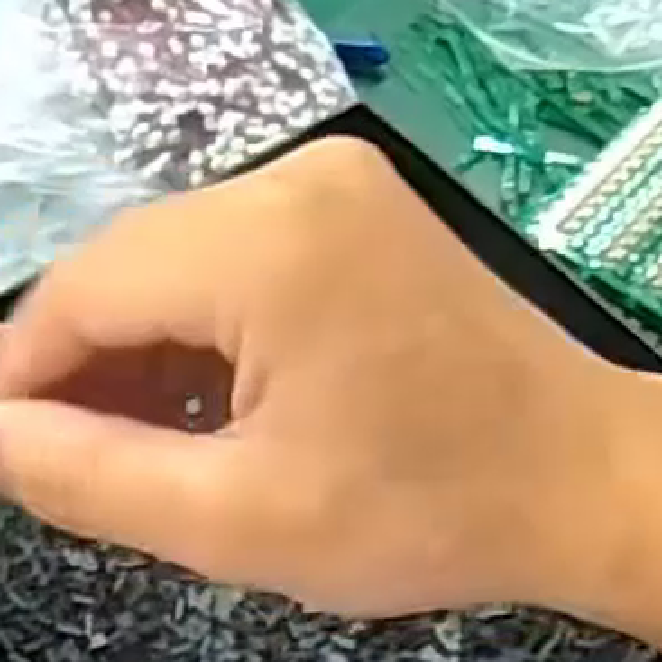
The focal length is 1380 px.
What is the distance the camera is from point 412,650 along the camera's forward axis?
35.6 centimetres

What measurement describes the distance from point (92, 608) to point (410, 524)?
0.16 metres

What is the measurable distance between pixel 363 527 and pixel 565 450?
0.04 metres

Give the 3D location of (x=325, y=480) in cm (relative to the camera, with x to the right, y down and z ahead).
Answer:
(-0.1, 2.4, 22.2)

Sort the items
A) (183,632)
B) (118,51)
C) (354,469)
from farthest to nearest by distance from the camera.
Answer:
(118,51) > (183,632) > (354,469)

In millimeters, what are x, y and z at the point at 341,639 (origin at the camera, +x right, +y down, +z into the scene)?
(3, 79, 359)

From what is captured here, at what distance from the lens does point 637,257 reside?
44.7cm

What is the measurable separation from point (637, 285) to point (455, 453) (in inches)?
9.28

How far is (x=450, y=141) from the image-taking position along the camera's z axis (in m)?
0.53

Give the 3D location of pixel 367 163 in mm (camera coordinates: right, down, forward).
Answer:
(6, -29, 237)

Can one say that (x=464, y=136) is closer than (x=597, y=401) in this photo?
No

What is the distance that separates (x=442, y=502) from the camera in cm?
22.4

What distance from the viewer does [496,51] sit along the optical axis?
537 millimetres

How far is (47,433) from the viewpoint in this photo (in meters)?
0.24

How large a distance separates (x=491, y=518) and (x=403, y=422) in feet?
0.07

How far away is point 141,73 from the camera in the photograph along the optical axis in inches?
16.93

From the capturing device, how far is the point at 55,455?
9.42 inches

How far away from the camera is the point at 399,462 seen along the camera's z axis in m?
0.22

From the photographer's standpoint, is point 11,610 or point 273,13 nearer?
point 11,610

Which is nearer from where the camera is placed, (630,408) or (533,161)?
(630,408)

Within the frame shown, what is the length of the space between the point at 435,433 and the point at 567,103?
0.33 meters

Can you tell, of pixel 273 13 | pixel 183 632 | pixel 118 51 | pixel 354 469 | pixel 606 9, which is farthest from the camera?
pixel 606 9

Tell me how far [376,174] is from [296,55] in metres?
0.25
